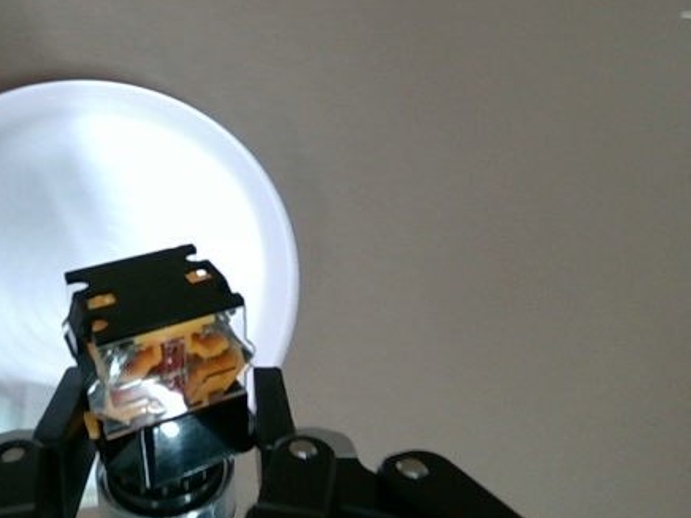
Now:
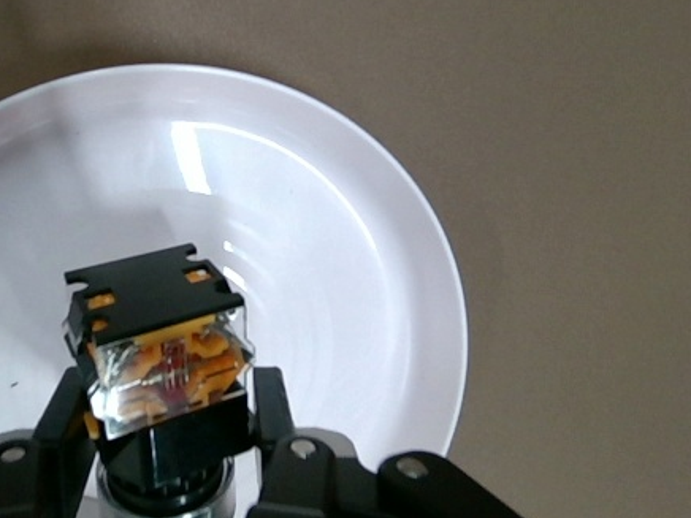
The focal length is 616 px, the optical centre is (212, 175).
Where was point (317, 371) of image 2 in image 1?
hidden
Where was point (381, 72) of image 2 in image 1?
[227, 75]
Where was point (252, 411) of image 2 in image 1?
on the gripper
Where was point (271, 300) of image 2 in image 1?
[165, 239]
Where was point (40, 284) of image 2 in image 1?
[0, 238]
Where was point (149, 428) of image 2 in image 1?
moved
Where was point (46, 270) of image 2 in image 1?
[3, 228]
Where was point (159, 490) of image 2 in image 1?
moved
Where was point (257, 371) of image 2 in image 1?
on the gripper
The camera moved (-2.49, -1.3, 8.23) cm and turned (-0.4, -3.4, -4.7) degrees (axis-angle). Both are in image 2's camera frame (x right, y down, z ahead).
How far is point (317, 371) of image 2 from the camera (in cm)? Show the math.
In image 1: hidden, so can't triangulate
Depth by eye ≈ 19.5 cm
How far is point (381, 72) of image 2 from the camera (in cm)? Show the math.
In image 1: (227, 75)
Lens distortion: small
With the camera's turn undone = (227, 75) rotated by (0.4, 3.4, 4.7) degrees = (272, 73)
Disparity in x = 272 − 381 = -109 px
Pixels from centre = 272 − 212 = 60 px
Depth = (focal length × move right − pixels from centre × move ahead) ÷ disparity = (616 × (-2.49) − 60 × 8.23) ÷ (-109) = (-1533.84 − 493.8) ÷ (-109) = -2027.64 ÷ (-109) = 18.6 cm
